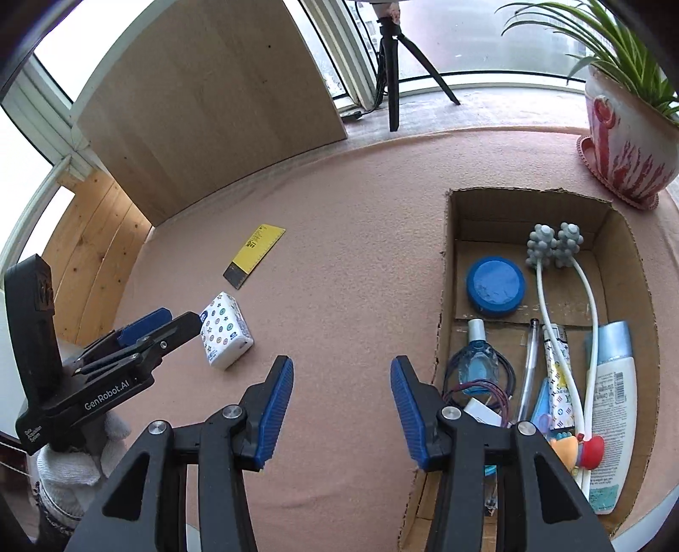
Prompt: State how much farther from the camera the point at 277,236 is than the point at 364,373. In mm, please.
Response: 114 mm

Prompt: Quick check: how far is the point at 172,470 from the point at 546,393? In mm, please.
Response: 213 mm

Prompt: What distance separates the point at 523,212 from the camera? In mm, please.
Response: 170 mm

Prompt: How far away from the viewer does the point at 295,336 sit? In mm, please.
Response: 253 mm

